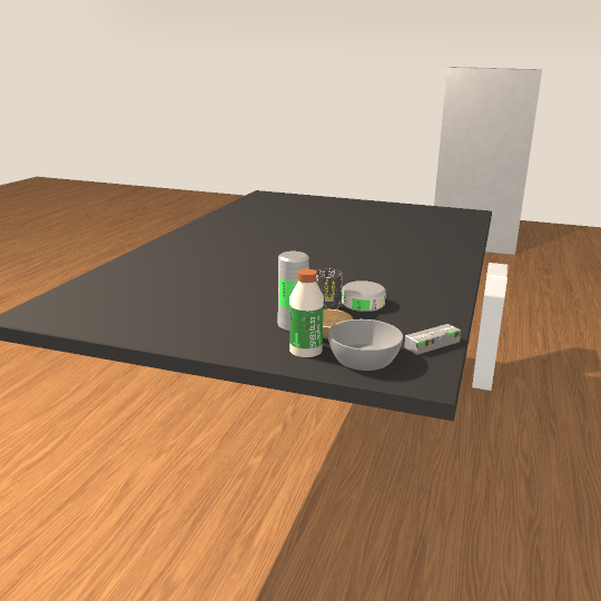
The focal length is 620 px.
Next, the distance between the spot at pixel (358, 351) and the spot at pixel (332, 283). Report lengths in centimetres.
23.7 cm
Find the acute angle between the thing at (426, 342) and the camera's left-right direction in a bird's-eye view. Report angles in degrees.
32°
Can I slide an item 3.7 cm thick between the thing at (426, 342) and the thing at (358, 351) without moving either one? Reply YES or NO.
NO
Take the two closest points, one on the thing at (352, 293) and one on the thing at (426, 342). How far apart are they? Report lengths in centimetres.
15.0 cm
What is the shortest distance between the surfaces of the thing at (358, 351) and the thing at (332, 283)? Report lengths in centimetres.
12.3 cm
